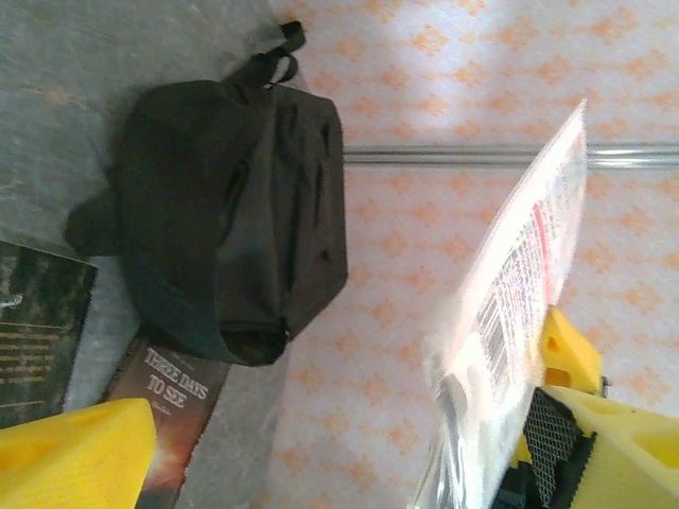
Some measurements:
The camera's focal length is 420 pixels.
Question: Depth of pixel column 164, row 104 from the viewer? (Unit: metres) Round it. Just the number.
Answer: 0.35

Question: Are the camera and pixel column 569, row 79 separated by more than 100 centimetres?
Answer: no

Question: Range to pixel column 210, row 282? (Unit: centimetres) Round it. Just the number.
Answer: 32

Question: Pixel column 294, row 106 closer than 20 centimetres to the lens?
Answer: no

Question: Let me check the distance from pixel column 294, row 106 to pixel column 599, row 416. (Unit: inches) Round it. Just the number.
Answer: 17

